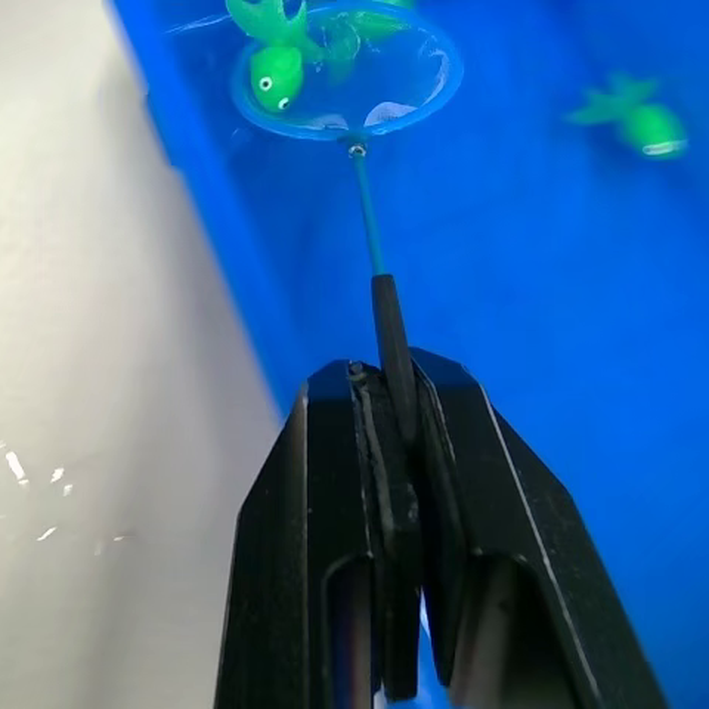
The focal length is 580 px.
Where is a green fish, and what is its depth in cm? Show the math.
Pixel: (650, 126)
Edge pixels: (589, 90), (684, 134)
Apparent span = √((684 - 589)² + (134 - 90)²) = 105 px
Physical span ≈ 3.8 cm
Depth = focal length × physical span / apparent span = 580 × 3.8 / 105 = 21.0 cm
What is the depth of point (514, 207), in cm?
20.3
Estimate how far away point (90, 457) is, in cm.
17.9
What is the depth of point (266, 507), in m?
0.062
